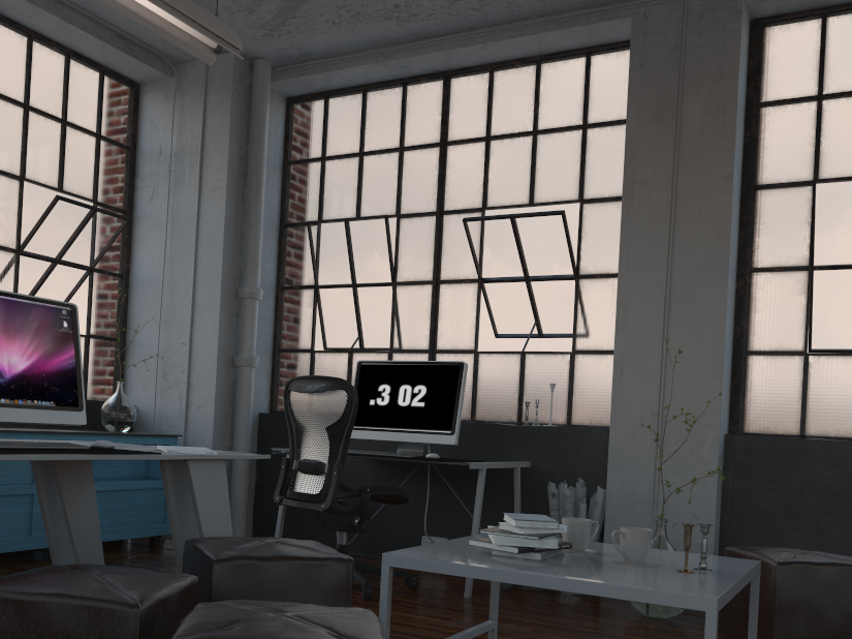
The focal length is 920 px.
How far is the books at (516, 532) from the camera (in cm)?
301.5
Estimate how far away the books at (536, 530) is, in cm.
299.9
